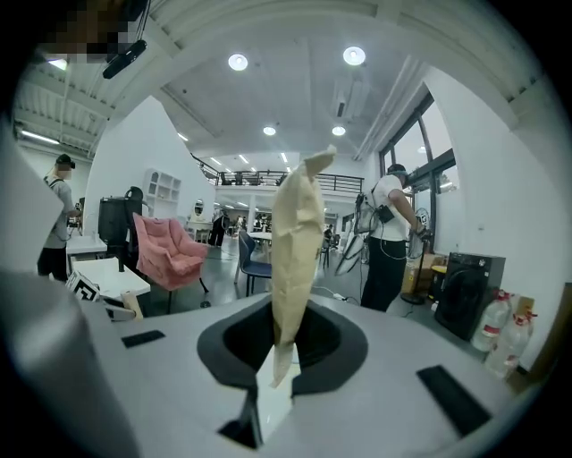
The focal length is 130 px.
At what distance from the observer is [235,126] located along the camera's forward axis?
17.579 feet

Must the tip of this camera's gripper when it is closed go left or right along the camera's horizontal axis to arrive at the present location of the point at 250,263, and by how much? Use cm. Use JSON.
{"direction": "left", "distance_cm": 39.5}

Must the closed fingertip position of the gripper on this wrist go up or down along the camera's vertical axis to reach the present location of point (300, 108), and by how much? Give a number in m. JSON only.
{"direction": "up", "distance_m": 4.748}

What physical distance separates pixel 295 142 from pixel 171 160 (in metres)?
5.370

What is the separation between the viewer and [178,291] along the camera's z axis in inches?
49.29

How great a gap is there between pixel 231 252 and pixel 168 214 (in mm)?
1974

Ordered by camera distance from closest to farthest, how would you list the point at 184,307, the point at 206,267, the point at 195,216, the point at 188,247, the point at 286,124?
the point at 184,307
the point at 188,247
the point at 206,267
the point at 195,216
the point at 286,124

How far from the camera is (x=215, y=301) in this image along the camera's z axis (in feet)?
4.192

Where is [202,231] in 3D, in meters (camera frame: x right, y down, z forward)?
(-2.690, 0.127, 3.967)

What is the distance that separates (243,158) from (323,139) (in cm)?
448.7

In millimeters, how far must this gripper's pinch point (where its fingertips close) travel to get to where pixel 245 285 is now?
1939

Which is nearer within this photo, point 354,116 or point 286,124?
point 354,116

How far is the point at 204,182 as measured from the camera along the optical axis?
161.98 inches

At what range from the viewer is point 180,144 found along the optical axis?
278.7 centimetres

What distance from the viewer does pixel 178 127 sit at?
4921 mm

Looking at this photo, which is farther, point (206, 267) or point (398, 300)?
point (206, 267)

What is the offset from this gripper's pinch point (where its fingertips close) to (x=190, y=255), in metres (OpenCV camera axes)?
(-1.051, 0.261, 1.204)

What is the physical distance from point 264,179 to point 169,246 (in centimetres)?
610.8

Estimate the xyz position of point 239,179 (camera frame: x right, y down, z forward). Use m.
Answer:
(-2.514, -2.603, 6.869)

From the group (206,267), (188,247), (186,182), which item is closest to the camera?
(188,247)

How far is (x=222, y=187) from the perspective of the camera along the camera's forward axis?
6585 millimetres

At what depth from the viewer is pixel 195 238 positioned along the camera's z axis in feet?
11.906

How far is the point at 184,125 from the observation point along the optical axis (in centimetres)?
487.5

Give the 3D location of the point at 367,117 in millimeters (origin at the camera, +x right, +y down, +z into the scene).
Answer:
(3062, -4082, 3712)

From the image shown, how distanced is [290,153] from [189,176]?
521.4 centimetres

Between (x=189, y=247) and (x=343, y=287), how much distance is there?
90.57 inches
